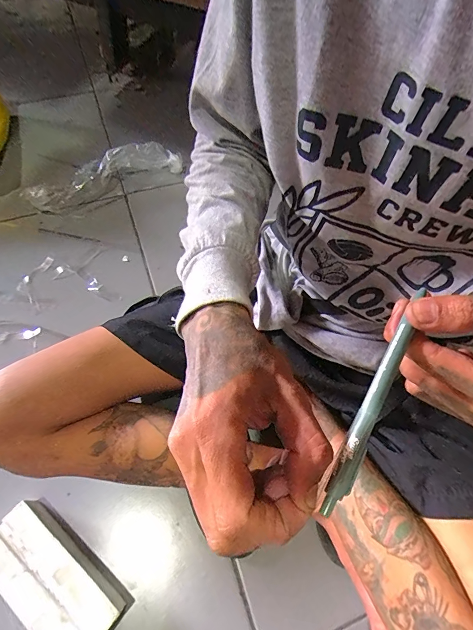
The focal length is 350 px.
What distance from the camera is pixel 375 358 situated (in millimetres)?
408

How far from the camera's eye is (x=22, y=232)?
705 millimetres

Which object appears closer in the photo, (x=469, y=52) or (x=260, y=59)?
(x=469, y=52)

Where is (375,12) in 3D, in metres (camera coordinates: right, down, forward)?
(0.072, -0.156, 0.180)

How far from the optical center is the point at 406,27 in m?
0.176

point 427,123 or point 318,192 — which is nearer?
point 427,123

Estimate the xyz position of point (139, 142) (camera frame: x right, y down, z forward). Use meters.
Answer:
(-0.195, -0.344, 0.696)

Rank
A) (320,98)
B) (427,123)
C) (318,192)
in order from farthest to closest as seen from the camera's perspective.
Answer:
1. (318,192)
2. (320,98)
3. (427,123)

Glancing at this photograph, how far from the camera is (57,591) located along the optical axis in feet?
1.290

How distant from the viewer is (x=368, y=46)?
192 mm

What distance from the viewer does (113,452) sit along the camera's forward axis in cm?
40.1

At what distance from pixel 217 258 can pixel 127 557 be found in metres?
0.421

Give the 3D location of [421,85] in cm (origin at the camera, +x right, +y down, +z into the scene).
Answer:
(9.9, -12.2, 18.6)

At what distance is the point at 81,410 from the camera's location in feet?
1.333

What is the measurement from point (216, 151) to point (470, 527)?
44.3 cm

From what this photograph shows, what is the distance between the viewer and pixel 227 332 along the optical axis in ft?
0.720

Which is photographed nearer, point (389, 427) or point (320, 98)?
point (320, 98)

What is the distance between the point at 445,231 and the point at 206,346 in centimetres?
19.0

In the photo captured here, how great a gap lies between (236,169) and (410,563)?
1.339 ft

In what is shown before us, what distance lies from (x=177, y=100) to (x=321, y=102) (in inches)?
24.93

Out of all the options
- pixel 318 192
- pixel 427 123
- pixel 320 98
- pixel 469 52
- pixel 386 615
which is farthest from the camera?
pixel 386 615

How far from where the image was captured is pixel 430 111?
19.1 cm

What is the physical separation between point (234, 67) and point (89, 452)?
0.406 m
